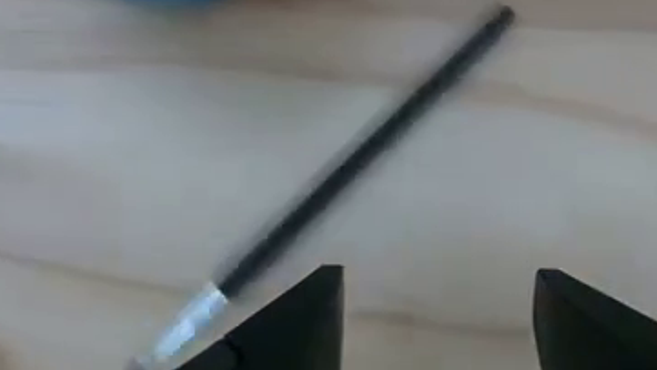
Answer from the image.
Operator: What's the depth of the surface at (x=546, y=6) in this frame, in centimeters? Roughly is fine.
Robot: 15 centimeters.
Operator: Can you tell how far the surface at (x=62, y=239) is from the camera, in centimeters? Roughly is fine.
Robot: 17 centimeters.
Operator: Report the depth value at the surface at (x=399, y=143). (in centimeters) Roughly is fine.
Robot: 16 centimeters.
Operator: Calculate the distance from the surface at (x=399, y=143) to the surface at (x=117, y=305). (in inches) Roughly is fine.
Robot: 4 inches.
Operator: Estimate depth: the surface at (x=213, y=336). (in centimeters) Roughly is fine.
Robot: 16 centimeters.
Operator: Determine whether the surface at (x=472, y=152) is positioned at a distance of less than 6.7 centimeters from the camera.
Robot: No.
